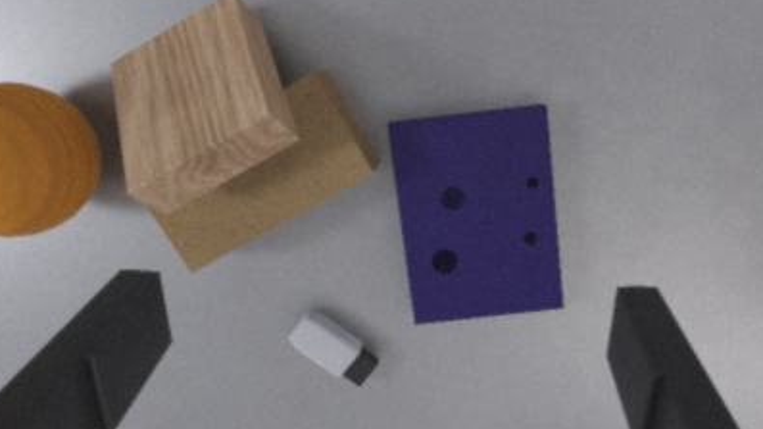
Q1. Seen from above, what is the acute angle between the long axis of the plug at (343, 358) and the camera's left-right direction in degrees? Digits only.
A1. 36

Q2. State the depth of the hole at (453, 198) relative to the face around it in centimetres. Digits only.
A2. 0.6

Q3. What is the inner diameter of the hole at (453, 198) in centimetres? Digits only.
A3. 1.1

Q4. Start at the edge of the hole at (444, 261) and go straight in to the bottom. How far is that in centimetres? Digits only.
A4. 1.1

